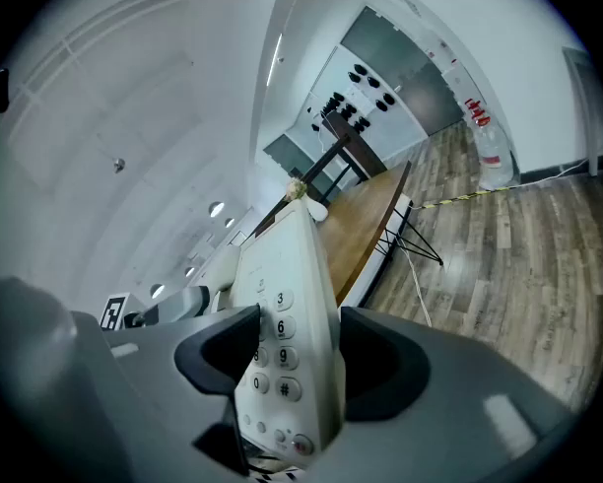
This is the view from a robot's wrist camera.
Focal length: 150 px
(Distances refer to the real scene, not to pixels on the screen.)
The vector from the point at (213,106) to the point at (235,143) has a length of 1.065 m.
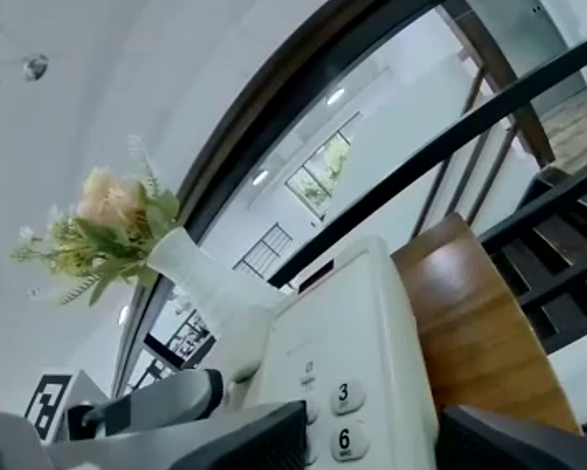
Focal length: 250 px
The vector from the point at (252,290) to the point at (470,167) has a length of 2.192 m.
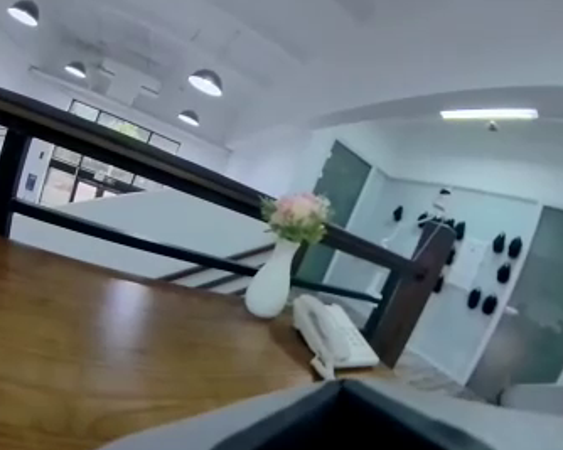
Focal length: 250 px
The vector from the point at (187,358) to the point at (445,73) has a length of 2.638 m.
